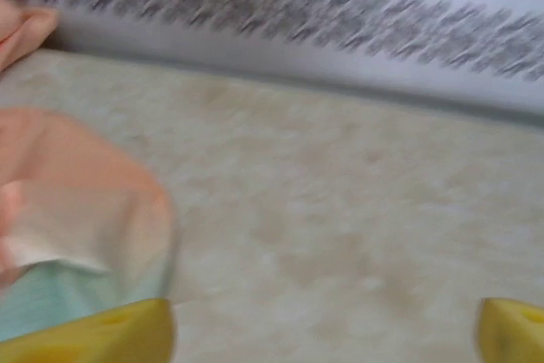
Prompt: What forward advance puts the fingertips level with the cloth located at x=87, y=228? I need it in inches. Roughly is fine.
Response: Approx. 6in.

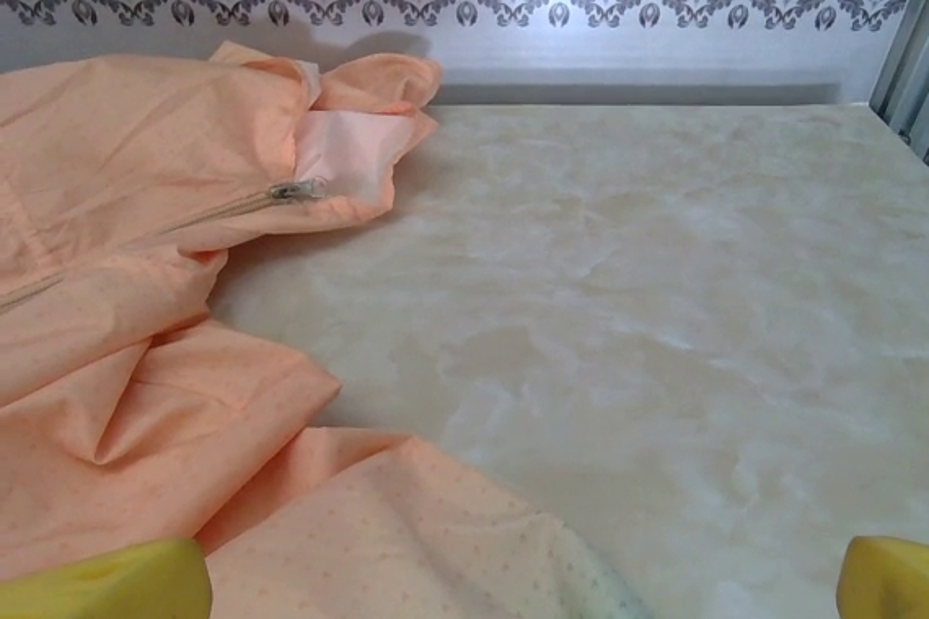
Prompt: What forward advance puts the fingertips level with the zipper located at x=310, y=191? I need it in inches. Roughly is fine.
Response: Approx. 9in.

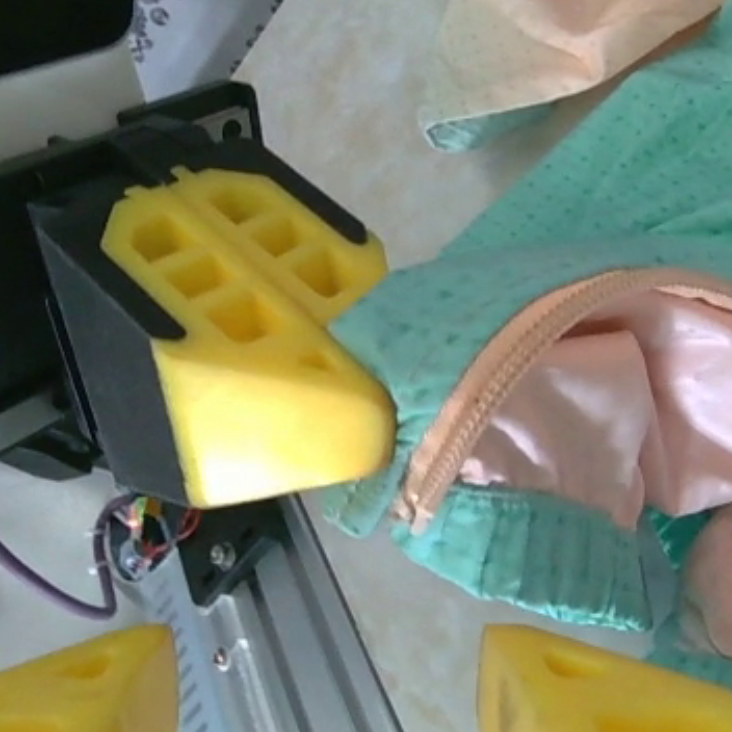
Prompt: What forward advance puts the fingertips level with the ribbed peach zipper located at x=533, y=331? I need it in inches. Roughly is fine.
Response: Approx. 2in.

